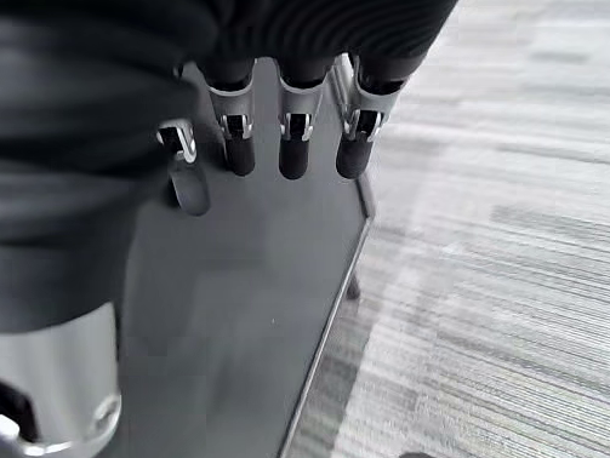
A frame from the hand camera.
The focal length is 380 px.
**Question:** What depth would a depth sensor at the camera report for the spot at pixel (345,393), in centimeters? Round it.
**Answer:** 57

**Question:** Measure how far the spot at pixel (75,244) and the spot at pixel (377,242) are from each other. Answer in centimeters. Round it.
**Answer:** 63

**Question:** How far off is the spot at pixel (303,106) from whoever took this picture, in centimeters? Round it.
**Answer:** 14

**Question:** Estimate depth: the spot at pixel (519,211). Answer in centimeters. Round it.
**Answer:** 63

